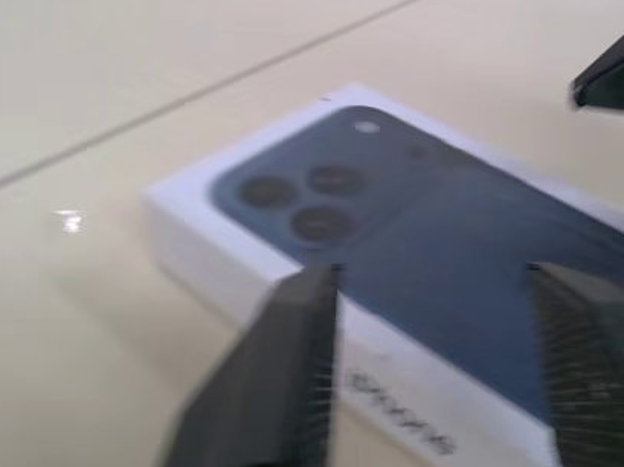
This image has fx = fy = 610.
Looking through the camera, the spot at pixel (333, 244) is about 159 mm away.
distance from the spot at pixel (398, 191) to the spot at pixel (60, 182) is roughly 131 mm
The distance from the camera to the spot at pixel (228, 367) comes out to 75 mm.
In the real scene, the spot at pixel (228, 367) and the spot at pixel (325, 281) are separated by 27 mm, point to point.
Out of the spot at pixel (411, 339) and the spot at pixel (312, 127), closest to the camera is the spot at pixel (411, 339).
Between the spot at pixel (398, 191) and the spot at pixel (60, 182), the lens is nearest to the spot at pixel (398, 191).
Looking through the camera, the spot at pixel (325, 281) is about 97 mm away.
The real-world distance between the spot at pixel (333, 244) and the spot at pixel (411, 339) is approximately 36 mm.
